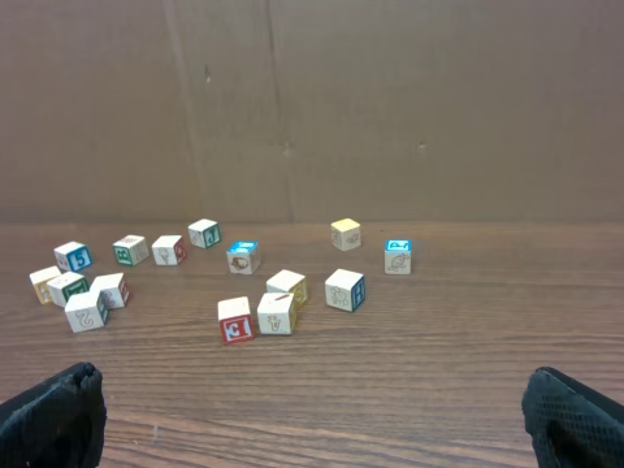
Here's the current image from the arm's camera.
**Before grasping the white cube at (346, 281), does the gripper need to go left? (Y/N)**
N.

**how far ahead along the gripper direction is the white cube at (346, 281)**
301 millimeters.

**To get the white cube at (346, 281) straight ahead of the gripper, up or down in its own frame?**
Down.

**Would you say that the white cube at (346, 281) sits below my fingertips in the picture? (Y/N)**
N.

